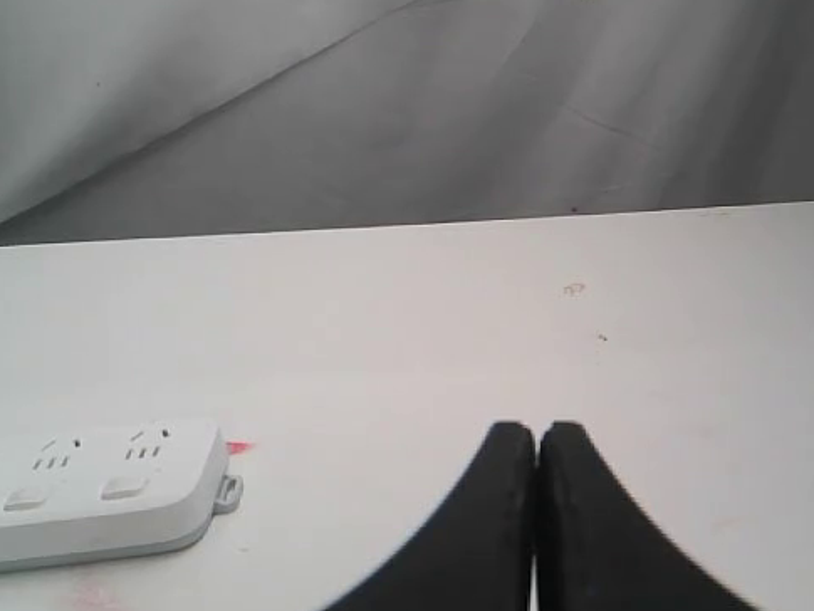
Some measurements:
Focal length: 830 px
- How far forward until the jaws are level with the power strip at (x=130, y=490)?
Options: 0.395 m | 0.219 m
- 0.219 m
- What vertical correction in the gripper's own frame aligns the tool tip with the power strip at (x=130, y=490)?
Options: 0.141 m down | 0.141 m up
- 0.141 m down
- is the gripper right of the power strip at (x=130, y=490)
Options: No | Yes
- Yes
